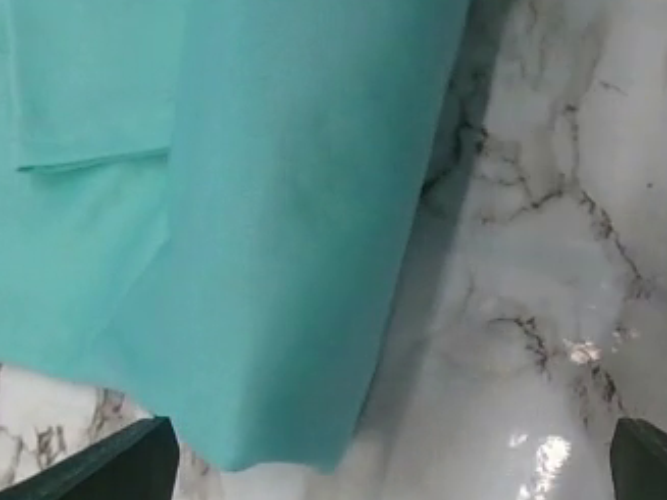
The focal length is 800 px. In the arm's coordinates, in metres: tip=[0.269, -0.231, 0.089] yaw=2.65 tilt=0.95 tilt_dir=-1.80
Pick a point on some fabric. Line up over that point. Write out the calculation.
Fabric: at (241, 268)
Spot straight below the gripper: (487, 415)
Gap right in the picture ≈ -0.040 m
Gap up in the picture ≈ 0.035 m
Picture right, in the arm's axes = (cos(yaw), sin(yaw)) = (cos(2.65), sin(2.65)) = (-0.882, 0.472)
Picture up, in the arm's axes = (-sin(yaw), cos(yaw)) = (-0.472, -0.882)
Move = gap right × picture right + gap up × picture up = -0.040 × (-0.882, 0.472) + 0.035 × (-0.472, -0.882) = (0.019, -0.050) m
Goal = tip + move = (0.269, -0.231) + (0.019, -0.050) = (0.288, -0.281) m
Distance to move = √(0.019² + (-0.050)²) = 0.053 m
Lined up before moving (within 0.02 m)? 0.053 ≥ 0.02, so no
